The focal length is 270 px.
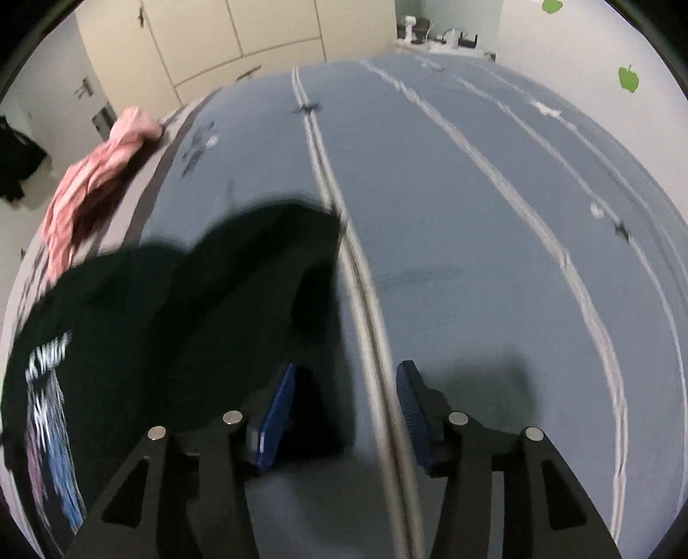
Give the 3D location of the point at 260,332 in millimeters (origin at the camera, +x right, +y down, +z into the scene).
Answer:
(-54, 22, 171)

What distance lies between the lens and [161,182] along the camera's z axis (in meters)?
0.314

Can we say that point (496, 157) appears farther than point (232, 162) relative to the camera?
No

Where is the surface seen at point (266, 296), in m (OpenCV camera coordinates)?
(-0.053, -0.002, 0.182)

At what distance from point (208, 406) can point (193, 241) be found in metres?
0.164

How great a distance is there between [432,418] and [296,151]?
31.6 centimetres

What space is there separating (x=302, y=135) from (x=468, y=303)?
29.8 centimetres

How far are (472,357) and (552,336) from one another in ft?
0.237

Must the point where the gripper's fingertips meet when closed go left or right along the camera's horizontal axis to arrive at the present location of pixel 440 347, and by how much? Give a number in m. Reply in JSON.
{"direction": "right", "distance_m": 0.060}

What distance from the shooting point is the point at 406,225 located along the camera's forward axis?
210 mm

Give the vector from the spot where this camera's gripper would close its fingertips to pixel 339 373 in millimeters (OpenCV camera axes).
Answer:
(-3, 9, 29)

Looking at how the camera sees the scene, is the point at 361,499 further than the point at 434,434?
Yes

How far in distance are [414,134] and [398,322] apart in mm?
256

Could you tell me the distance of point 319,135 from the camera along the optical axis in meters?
0.301

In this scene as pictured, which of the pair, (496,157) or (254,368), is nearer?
(254,368)

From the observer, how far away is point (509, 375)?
144mm

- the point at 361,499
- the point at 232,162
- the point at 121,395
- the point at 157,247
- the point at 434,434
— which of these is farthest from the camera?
the point at 232,162

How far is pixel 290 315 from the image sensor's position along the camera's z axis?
0.173 m

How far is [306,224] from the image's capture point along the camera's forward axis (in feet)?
0.699

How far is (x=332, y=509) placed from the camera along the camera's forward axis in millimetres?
118

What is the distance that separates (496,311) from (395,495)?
0.137m

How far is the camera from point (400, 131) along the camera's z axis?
0.290 meters

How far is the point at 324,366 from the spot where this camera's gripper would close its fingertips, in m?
0.035

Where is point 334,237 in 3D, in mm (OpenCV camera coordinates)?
(-6, -49, 210)

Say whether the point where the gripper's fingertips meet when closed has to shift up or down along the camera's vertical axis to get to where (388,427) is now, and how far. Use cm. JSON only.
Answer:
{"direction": "down", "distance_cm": 3.7}

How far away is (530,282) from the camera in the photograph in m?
0.173

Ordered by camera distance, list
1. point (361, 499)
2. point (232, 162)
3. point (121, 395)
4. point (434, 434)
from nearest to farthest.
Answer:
point (434, 434), point (361, 499), point (121, 395), point (232, 162)
